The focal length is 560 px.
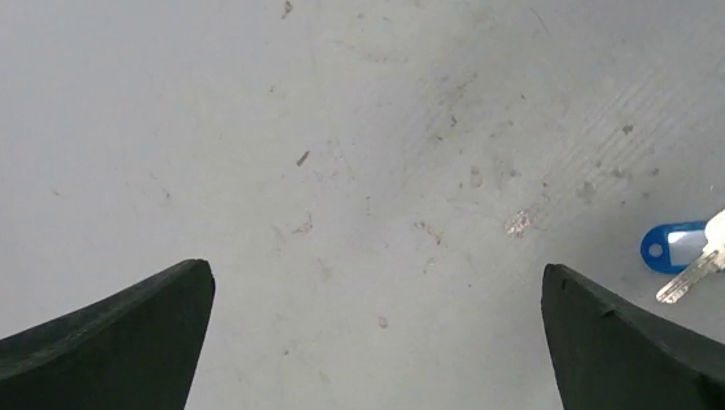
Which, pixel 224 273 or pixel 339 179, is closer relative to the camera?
pixel 339 179

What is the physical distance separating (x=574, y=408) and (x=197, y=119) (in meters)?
0.333

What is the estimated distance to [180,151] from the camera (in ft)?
1.324

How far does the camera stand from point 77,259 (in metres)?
0.474

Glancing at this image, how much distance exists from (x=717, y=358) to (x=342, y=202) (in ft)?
0.859

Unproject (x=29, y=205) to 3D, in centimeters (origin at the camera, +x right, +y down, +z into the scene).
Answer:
(-29.3, 0.0, 50.6)

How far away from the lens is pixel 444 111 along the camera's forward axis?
29.6 centimetres

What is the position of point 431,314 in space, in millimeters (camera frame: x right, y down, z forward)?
(38, 60, 306)

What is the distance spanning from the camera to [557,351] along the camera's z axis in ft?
0.433

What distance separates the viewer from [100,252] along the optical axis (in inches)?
18.01

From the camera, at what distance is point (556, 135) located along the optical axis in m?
0.266

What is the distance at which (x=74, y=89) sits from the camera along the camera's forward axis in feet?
1.523

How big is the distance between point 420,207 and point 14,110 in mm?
406

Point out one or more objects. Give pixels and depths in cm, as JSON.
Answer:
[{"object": "blue-tagged key", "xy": [697, 246], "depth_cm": 23.5}]

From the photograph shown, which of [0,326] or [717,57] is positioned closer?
[717,57]

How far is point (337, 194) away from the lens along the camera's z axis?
0.335 metres

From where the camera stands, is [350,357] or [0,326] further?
[0,326]

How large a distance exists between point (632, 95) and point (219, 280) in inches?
11.06
